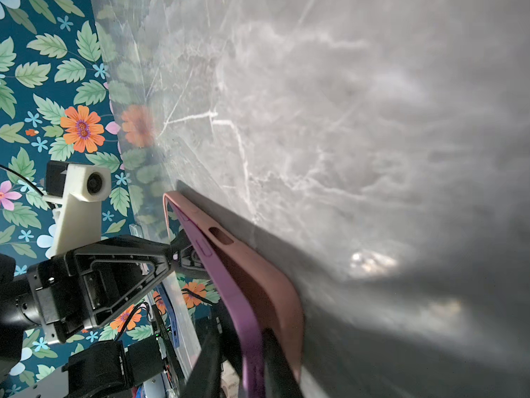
From the camera's view, the pink case seen at x=273, y=290 is located, with respect to the hand, on the right.
In the camera's frame, moving the phone seen at x=246, y=316 to where the pink case seen at x=273, y=290 is takes 10 mm to the right, 6 mm up and 7 mm forward.
